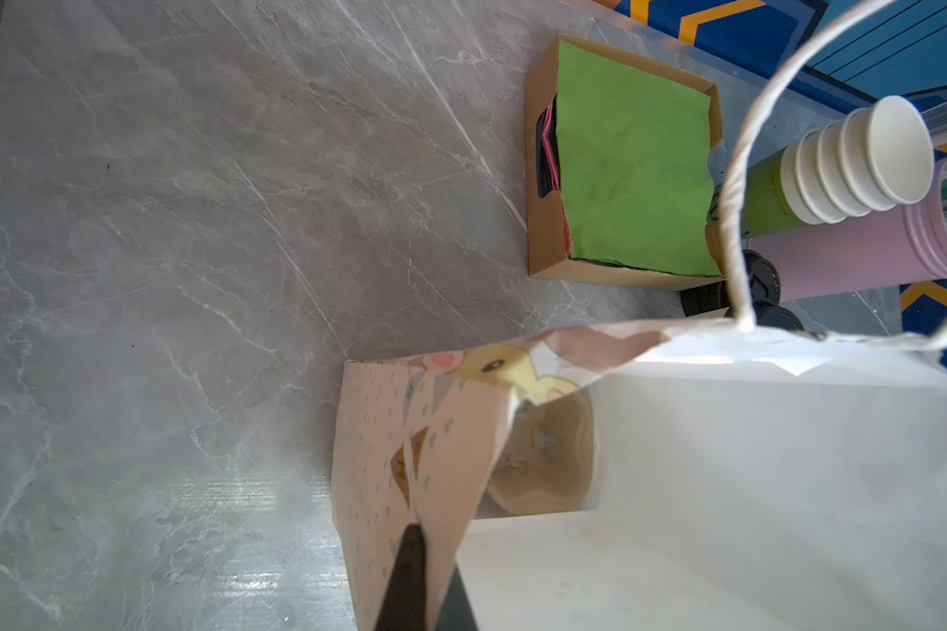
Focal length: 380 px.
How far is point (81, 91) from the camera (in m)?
0.28
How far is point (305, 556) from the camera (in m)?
0.29
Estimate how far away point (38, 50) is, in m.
0.27
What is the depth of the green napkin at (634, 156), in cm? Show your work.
True span ~ 19.4 cm
Endpoints: (630, 67), (641, 268)
Span in the image = sqrt((641 - 630)**2 + (268 - 67)**2) = 201 px
Depth = focal length * true span / span in the image = 380 * 19.4 / 201 = 36.7 cm
